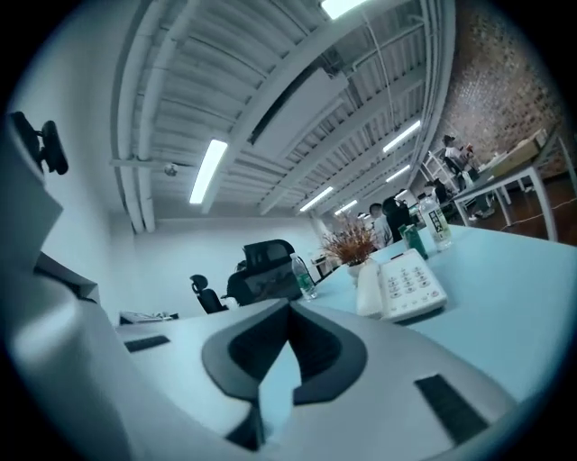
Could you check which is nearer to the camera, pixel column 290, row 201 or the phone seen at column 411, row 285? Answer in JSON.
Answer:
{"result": "phone seen at column 411, row 285"}
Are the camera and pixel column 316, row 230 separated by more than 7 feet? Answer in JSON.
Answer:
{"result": true}
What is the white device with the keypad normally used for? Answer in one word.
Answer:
Calling
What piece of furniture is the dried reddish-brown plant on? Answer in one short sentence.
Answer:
The dried plant is on the table.
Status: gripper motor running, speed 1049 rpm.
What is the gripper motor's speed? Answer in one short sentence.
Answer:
The gripper motor's speed is 1049 rpm.
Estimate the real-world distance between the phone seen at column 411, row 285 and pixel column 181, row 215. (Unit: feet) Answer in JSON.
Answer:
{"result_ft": 11.0}
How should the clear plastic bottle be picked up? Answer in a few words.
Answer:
Gently around its middle, kept upright.
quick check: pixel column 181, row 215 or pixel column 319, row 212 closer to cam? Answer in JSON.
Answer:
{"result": "pixel column 181, row 215"}
